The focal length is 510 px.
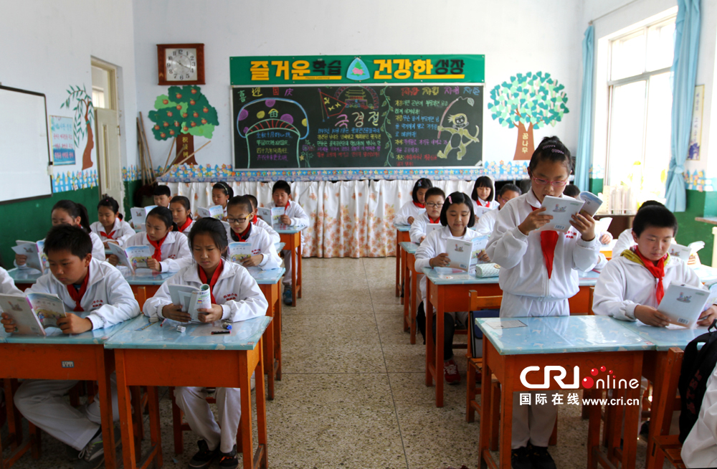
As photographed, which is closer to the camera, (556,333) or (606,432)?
(556,333)

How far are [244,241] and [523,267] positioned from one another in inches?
82.5

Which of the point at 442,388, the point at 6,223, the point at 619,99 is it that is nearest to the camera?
the point at 442,388

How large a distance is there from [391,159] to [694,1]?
148 inches

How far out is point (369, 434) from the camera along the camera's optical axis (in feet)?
8.39

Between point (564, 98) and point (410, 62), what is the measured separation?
2201 millimetres

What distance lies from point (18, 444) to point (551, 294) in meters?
2.50

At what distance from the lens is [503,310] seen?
7.54ft

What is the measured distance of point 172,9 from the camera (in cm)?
683

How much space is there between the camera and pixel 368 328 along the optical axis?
419 cm

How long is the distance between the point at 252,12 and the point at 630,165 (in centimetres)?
528

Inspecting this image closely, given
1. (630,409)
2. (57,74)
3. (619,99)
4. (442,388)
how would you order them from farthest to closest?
1. (619,99)
2. (57,74)
3. (442,388)
4. (630,409)

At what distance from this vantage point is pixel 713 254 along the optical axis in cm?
454

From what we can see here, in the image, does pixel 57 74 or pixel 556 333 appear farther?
pixel 57 74

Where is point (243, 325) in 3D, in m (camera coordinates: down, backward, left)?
(0.38, -2.09, 0.47)

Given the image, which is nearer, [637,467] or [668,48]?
[637,467]

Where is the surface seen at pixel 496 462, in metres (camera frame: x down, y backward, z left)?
(0.98, -2.20, -0.60)

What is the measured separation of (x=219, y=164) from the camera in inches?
278

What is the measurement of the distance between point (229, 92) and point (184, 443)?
5.41 meters

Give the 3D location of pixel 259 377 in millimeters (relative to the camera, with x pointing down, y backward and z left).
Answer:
(605, -2154, 420)

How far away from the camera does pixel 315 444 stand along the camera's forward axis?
2459mm

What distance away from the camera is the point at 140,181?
22.7 feet

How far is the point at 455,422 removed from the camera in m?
2.67
